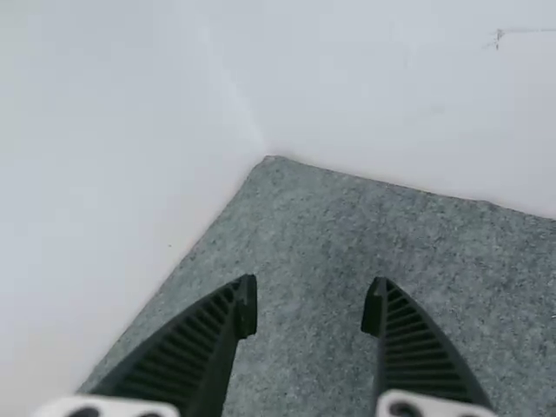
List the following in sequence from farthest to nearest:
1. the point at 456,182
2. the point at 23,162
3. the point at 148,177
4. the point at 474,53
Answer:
the point at 148,177, the point at 456,182, the point at 23,162, the point at 474,53

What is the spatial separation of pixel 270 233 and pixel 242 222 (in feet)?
0.147

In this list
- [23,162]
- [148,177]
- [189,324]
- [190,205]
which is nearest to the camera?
[189,324]

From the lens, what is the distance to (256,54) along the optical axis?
424mm

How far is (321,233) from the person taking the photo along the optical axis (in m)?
0.436

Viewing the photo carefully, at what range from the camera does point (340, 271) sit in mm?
399

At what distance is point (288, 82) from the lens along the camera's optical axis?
0.430m

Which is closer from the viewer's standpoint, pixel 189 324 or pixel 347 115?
pixel 189 324

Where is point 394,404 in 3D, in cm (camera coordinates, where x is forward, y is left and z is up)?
(7.3, -2.0, -3.6)

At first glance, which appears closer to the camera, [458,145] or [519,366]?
[519,366]

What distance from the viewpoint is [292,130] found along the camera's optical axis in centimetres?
49.3

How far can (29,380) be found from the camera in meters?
0.390

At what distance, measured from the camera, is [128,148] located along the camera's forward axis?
0.412 metres

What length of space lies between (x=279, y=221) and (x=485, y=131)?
236mm

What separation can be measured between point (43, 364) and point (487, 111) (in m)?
0.479

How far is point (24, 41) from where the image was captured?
0.318 m

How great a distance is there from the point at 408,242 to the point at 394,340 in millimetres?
313

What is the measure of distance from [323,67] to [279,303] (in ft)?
0.789

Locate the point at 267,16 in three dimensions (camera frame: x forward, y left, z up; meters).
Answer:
(0.374, 0.020, 0.182)

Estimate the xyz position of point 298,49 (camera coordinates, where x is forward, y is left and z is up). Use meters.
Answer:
(0.385, -0.010, 0.156)

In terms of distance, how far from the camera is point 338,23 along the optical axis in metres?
0.336

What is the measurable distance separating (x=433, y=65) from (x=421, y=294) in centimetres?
19.7

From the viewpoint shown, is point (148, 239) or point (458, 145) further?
point (148, 239)
